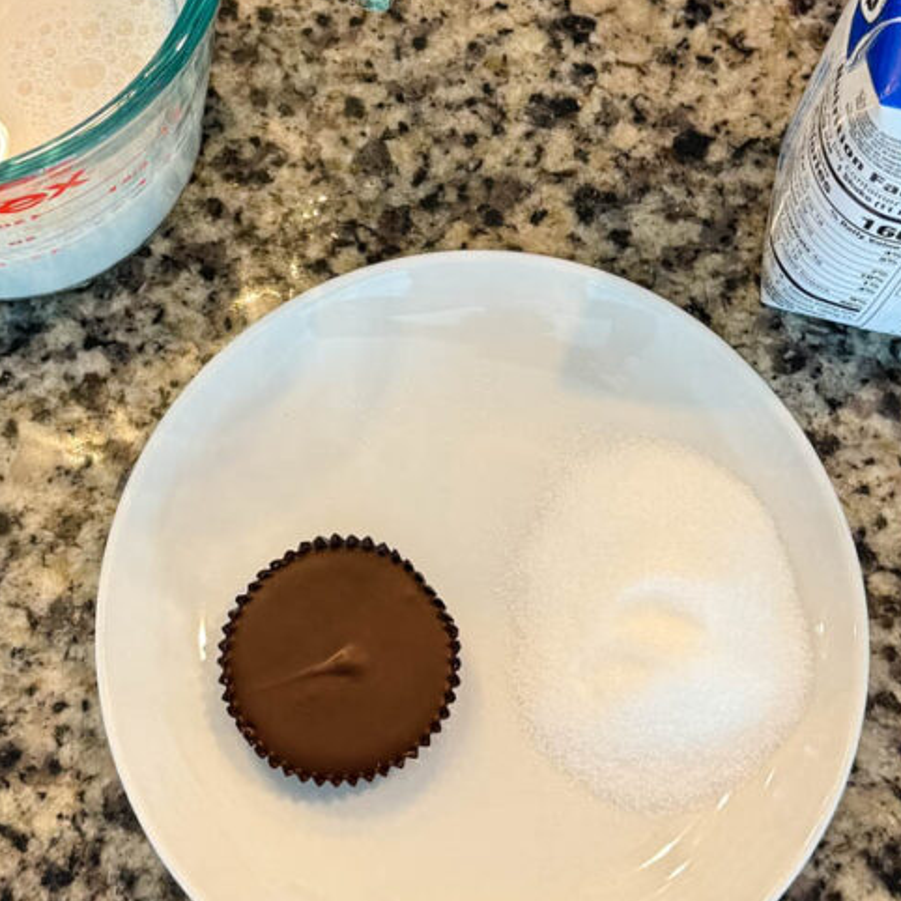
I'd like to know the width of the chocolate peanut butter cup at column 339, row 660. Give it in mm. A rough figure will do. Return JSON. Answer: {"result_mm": 49}
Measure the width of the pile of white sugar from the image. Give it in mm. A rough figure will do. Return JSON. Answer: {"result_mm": 57}
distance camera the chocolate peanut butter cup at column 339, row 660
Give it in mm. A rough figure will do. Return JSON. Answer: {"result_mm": 456}
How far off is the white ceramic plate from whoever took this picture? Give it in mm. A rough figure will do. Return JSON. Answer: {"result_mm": 481}
